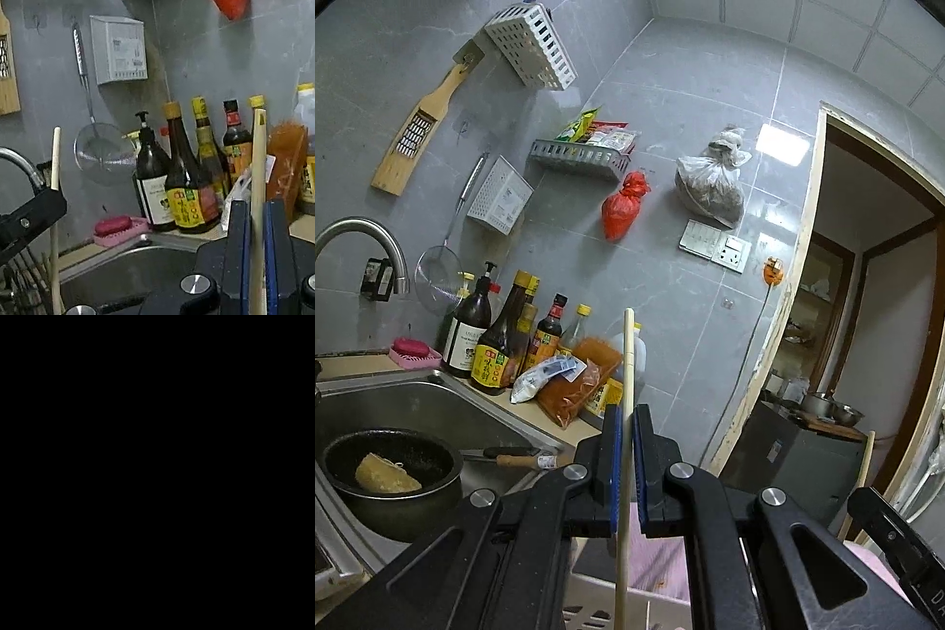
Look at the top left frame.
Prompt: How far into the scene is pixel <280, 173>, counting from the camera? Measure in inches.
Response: I'd estimate 25.1in.

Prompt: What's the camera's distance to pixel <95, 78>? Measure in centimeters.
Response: Maybe 85.7cm.

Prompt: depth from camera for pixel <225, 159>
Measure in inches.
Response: 32.3in.

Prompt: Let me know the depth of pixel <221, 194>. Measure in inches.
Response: It's about 30.8in away.

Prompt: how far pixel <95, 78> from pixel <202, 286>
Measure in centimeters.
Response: It comes to 81.9cm.

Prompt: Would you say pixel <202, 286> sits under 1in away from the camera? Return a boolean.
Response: false

